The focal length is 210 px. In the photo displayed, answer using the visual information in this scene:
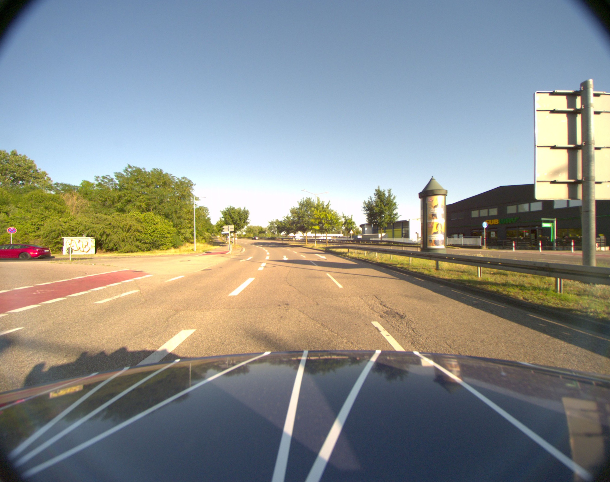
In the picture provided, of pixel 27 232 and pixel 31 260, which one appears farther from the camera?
pixel 27 232

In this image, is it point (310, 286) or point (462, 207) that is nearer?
point (310, 286)

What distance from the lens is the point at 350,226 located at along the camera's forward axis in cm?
4731

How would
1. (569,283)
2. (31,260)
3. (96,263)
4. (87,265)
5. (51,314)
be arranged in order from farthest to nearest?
(31,260), (96,263), (87,265), (51,314), (569,283)

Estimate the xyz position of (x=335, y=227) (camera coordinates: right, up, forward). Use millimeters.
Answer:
(4391, 2358, 32289)

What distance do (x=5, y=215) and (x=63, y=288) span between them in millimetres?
32694

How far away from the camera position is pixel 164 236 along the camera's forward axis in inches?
1218

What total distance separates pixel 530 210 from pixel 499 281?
2978 centimetres

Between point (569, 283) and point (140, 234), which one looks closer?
point (569, 283)

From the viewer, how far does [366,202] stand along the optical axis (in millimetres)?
36871

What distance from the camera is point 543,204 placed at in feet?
19.4

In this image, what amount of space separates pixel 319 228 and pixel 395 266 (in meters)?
23.5

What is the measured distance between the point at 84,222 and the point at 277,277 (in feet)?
95.8

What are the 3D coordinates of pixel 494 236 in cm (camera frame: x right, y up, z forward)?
(2664, 95, 3038)

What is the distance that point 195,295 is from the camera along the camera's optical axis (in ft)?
22.7

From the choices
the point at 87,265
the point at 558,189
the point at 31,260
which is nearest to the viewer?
the point at 558,189

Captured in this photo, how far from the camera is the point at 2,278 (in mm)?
10063

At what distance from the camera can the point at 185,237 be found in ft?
134

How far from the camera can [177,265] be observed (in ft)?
49.9

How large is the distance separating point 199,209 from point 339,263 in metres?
38.5

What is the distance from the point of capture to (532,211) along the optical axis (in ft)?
86.7

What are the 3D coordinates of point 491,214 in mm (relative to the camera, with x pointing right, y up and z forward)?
(26528, 4098, 30692)

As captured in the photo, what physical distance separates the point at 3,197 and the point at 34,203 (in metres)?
7.17
